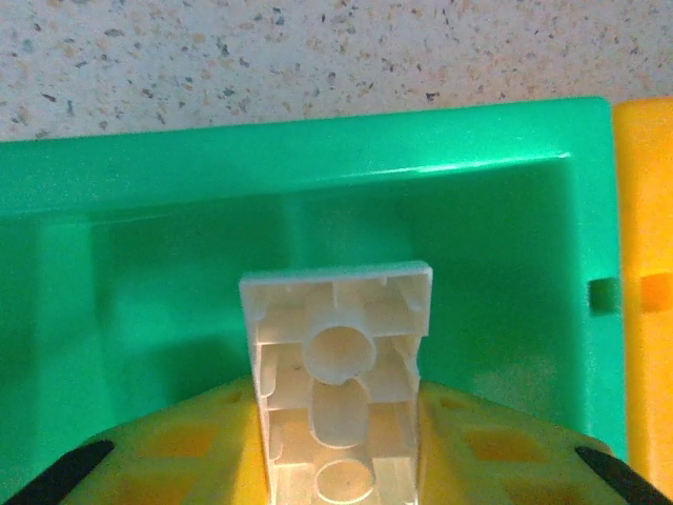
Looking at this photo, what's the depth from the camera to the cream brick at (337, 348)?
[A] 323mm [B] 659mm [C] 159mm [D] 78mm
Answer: D
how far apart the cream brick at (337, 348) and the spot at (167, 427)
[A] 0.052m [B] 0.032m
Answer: B
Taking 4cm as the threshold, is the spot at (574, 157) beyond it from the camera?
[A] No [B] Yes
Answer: B
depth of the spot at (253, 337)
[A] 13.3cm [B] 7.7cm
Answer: B
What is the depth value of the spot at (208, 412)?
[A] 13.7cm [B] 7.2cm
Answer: B
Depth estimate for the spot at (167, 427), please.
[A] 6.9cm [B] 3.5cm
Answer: A
